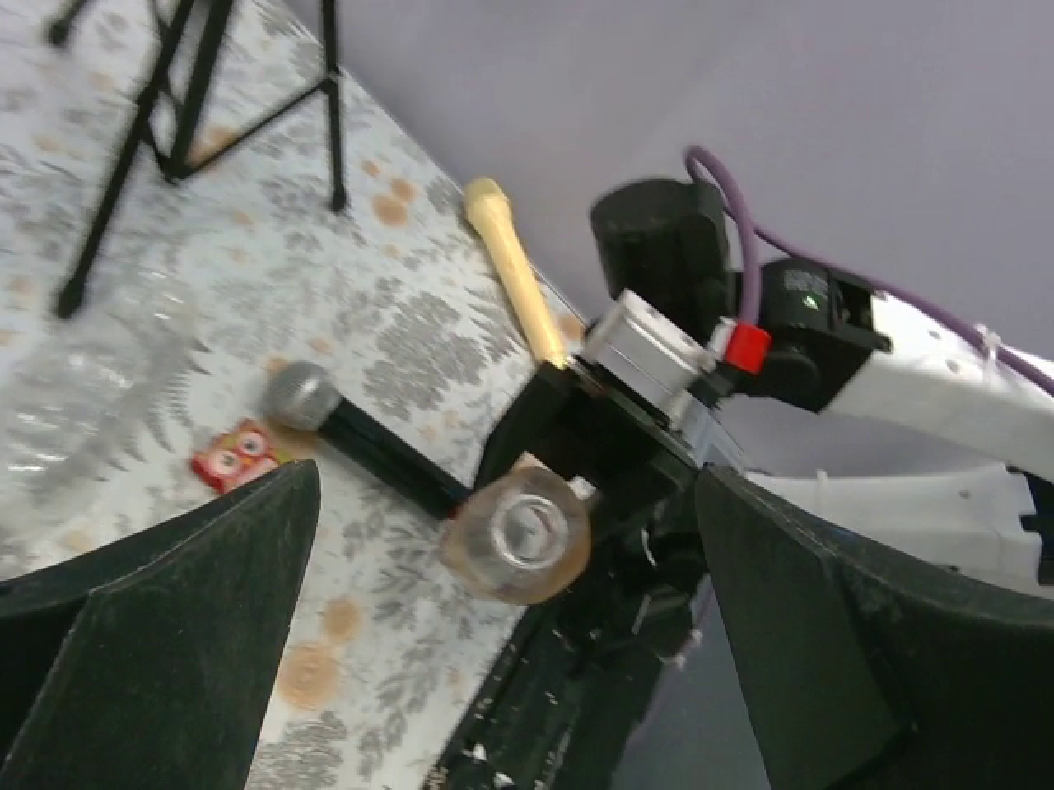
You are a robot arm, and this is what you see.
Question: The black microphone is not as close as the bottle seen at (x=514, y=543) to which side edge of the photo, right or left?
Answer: right

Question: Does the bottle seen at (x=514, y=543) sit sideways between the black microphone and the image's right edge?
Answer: yes

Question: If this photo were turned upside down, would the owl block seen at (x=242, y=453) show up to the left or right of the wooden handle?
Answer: right

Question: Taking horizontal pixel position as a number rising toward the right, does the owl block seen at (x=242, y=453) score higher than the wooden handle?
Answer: no

